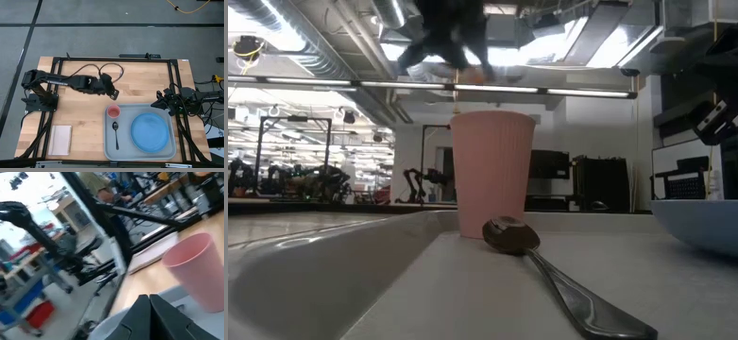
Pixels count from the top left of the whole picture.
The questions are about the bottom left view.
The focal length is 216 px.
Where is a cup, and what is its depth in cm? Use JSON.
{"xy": [199, 277], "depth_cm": 29.8}
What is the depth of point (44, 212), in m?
5.007
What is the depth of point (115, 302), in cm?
60.5
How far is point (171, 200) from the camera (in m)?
2.921
